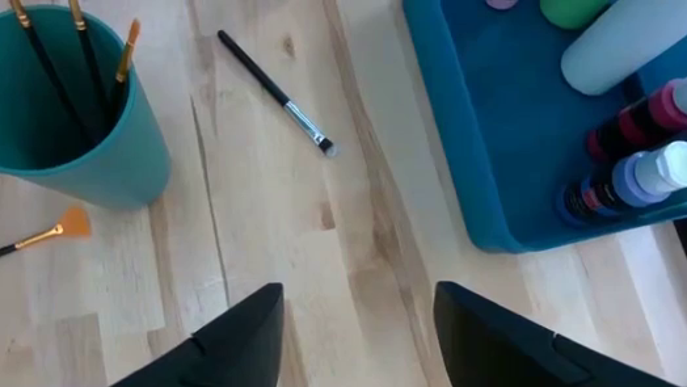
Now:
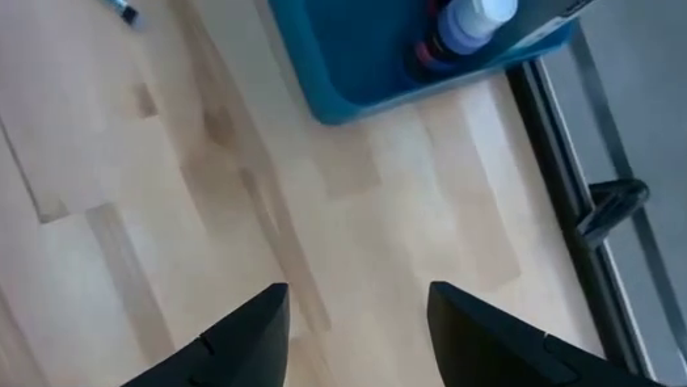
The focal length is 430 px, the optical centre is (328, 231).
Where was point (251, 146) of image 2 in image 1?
[411, 264]
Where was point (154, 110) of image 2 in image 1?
[332, 225]
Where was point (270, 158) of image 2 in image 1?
[427, 277]
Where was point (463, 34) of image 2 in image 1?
[640, 190]
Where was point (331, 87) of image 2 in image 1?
[504, 229]
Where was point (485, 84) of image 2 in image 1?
[648, 226]
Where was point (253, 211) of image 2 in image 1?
[406, 326]
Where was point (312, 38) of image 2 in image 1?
[491, 184]
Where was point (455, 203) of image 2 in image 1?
[609, 345]
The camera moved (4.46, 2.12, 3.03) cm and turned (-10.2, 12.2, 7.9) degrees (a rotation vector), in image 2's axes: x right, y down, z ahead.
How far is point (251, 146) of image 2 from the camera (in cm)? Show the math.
Match in image 1: (411, 264)
Lens distortion: small
Corrected for the turn = (411, 264) rotated by (10.2, -12.2, -7.9) degrees = (317, 182)
Disparity in x = 317 − 251 = 66 px
Pixels from centre = 317 − 328 = -11 px
Depth = (focal length × move right − pixels from centre × move ahead) ÷ disparity = (430 × 4.46 − (-11) × 3.03) ÷ 66 = (1917.8 − (-33.33)) ÷ 66 = 1951.13 ÷ 66 = 29.6 cm
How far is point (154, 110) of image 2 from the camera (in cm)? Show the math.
Match in image 1: (332, 225)
Lens distortion: small
Corrected for the turn = (332, 225) rotated by (10.2, -12.2, -7.9) degrees = (232, 152)
Disparity in x = 232 − 154 = 78 px
Pixels from centre = 232 − 328 = -96 px
Depth = (focal length × move right − pixels from centre × move ahead) ÷ disparity = (430 × 4.46 − (-96) × 3.03) ÷ 78 = (1917.8 − (-290.88)) ÷ 78 = 2208.68 ÷ 78 = 28.3 cm
